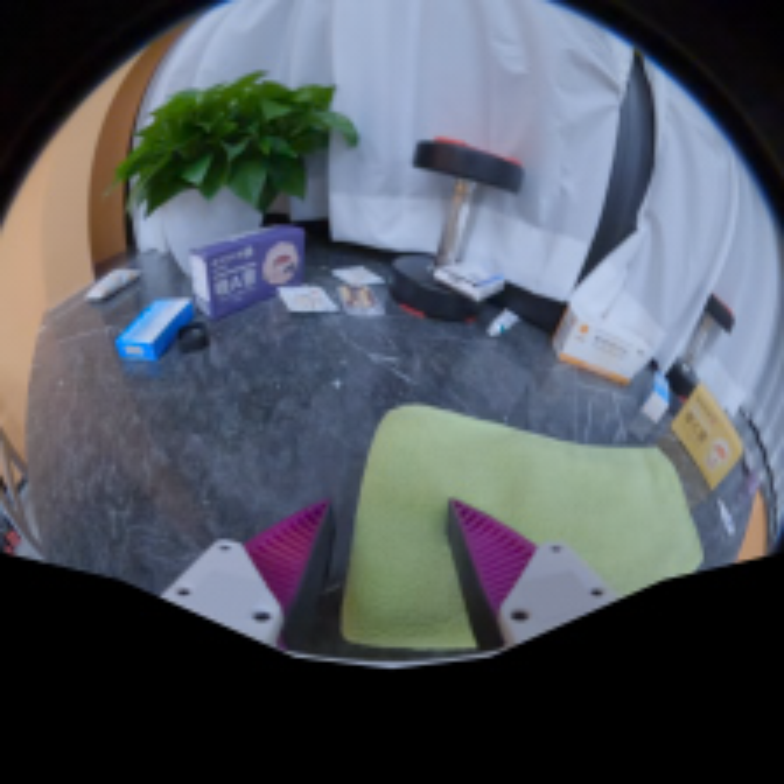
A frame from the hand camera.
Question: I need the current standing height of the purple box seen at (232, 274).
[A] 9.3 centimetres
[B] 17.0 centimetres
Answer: A

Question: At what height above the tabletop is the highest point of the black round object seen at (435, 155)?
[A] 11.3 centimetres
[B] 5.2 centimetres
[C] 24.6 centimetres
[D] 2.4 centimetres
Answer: C

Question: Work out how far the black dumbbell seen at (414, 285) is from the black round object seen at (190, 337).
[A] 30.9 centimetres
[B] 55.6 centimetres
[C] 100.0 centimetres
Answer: A

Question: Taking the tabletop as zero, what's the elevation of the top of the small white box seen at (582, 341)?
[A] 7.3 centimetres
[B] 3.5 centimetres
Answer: A

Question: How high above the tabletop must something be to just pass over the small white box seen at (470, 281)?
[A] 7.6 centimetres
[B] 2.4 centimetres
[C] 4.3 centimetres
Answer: A

